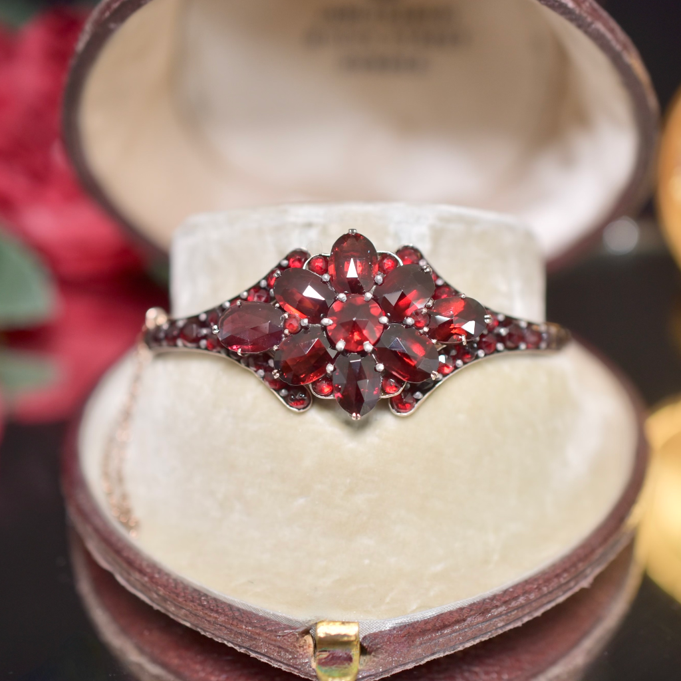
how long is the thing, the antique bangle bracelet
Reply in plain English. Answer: I'd put the antique bangle bracelet at 6.0 cm.
